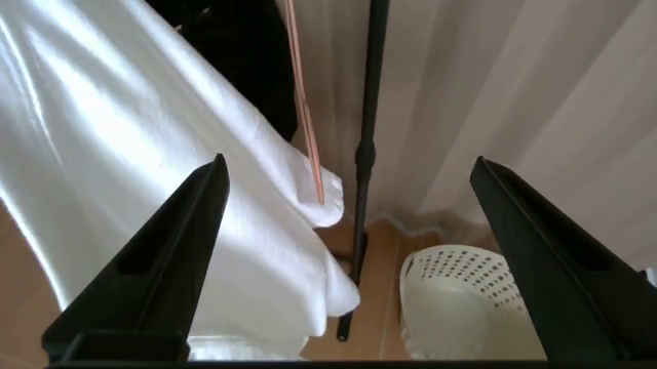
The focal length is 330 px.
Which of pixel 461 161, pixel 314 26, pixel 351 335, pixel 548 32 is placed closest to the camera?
pixel 548 32

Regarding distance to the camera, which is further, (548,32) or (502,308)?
(502,308)

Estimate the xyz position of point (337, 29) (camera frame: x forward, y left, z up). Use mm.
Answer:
(688, -22, 314)

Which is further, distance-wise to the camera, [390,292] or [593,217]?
[390,292]

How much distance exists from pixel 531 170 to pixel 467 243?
51.3 cm

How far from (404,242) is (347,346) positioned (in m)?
0.46

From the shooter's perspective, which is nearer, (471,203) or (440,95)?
(440,95)

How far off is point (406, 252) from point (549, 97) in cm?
82.2

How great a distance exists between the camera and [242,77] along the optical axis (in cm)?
60.0

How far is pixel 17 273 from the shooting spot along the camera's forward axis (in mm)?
1305

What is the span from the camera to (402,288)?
2.890 ft

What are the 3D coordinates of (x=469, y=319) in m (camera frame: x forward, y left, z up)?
(1.168, -0.502, -0.482)

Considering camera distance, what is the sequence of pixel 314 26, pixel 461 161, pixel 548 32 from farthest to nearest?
pixel 461 161 → pixel 314 26 → pixel 548 32

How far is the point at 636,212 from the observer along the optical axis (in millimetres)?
908

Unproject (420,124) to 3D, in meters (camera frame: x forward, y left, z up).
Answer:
(0.875, -0.245, 0.151)

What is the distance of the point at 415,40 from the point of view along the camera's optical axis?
0.67m

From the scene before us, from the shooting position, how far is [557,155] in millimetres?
794

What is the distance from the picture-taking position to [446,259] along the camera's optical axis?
106.7 centimetres

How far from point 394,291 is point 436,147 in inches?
24.56

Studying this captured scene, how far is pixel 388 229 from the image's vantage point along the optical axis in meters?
1.40

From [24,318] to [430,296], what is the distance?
1.49 m

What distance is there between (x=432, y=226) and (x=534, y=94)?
73.7 cm

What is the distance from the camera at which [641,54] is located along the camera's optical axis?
21.60 inches
